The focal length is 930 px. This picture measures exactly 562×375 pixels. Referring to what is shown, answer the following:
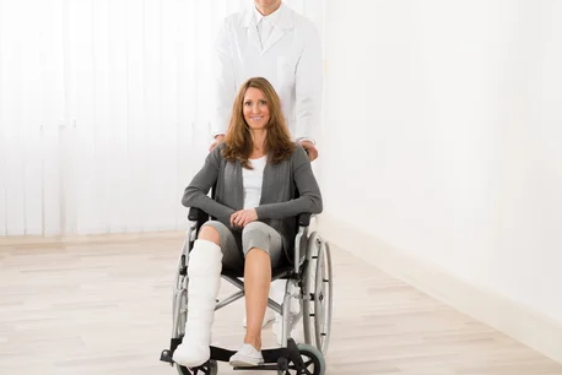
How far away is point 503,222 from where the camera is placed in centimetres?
382

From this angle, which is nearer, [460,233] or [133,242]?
[460,233]

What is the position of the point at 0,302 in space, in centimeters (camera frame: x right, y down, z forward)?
(-127, 52, 417)

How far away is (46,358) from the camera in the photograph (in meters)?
3.40

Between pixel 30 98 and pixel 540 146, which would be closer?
pixel 540 146

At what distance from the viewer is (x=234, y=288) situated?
451 centimetres

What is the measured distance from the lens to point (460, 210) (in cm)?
417

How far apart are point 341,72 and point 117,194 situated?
5.04 feet

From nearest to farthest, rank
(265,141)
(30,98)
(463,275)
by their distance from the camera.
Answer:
(265,141)
(463,275)
(30,98)

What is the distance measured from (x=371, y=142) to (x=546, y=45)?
5.77ft

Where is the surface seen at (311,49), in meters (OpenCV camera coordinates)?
(0.12, -0.56, 3.75)

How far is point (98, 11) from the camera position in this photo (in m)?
5.40

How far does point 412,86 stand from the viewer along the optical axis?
4.59 metres

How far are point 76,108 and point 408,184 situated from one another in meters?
2.04

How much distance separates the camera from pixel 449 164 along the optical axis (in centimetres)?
424

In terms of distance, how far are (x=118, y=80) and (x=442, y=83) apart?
6.85 feet

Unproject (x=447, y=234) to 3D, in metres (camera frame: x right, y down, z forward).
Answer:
(0.77, 0.22, 4.31)

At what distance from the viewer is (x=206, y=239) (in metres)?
3.05

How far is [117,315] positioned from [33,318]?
35cm

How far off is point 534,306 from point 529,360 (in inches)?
10.2

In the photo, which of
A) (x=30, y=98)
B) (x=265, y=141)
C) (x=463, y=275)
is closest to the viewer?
(x=265, y=141)

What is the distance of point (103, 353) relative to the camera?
3.47 metres

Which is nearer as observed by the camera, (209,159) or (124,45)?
(209,159)
